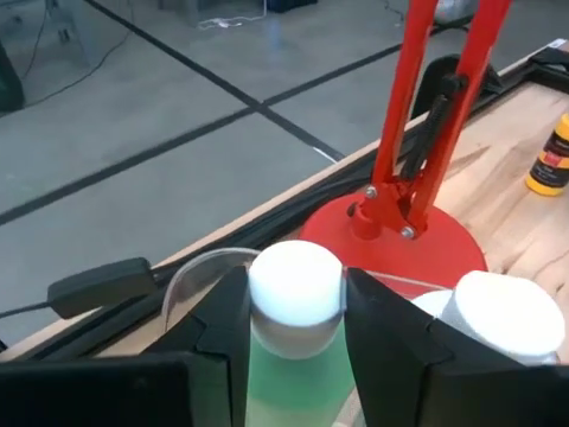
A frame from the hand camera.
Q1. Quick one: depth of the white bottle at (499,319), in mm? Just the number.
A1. 98

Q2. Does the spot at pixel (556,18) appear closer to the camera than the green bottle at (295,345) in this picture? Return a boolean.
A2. False

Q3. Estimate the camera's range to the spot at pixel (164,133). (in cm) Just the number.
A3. 201.6

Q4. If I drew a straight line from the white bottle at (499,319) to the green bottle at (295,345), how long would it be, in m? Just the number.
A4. 0.052

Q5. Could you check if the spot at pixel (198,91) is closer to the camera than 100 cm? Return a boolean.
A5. False

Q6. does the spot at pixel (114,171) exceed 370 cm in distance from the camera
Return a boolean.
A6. False

